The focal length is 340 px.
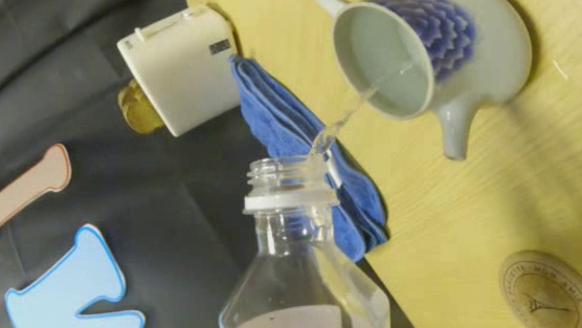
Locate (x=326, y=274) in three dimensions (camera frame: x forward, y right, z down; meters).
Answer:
(0.098, 0.011, 0.039)

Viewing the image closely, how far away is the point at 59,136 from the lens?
0.663m

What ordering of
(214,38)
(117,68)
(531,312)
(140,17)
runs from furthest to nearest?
(140,17), (117,68), (214,38), (531,312)

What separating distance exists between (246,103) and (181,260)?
1.045 feet

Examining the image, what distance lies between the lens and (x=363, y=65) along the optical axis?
0.181 meters

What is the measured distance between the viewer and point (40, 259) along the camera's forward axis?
515mm

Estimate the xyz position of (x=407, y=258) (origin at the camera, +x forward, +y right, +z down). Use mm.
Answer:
(431, 165, 145)

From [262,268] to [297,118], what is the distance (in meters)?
0.367

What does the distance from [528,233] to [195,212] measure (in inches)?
19.44

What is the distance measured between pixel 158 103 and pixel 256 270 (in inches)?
19.13

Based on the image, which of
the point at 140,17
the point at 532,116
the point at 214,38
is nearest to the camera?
the point at 532,116

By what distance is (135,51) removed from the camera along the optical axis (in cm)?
45.4

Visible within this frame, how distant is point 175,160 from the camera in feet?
1.994

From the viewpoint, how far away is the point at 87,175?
602mm

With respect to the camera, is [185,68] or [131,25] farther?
[131,25]

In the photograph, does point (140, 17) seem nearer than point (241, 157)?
No

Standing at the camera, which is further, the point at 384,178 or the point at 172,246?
the point at 172,246

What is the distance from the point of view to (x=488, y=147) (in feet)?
0.717

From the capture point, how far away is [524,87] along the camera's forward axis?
16.5cm

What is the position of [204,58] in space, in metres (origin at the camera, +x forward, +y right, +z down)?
(0.499, -0.134, -0.197)

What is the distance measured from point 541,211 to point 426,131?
12.4cm

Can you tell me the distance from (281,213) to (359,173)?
0.306 m

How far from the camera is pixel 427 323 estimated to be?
0.473 metres
